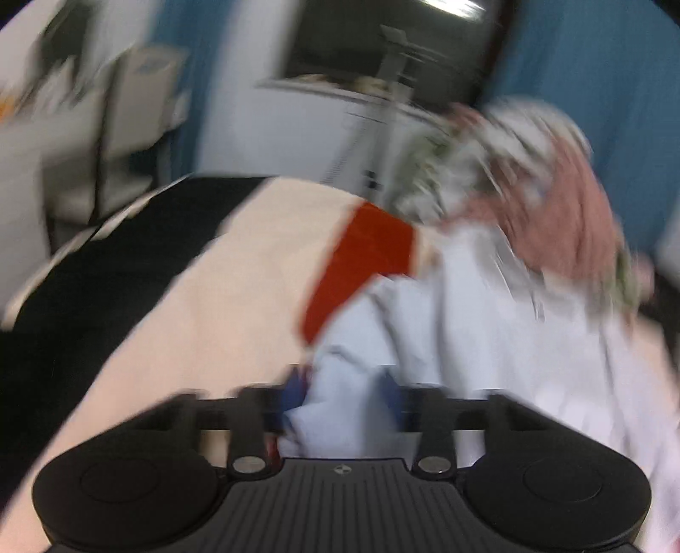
quick q: the surface at (244, 431) under 6 inches from the cam? Write 1 for yes and 0 for no. -> 1
Compared with the surface at (86, 181), is the surface at (484, 269) farther from the camera? Write 1 for yes and 0 for no. -> 0
What's the distance from my viewpoint to the surface at (478, 143)? A rough figure will do. Tell me briefly. -> The z-distance from the camera to the surface at (478, 143) is 33 inches.
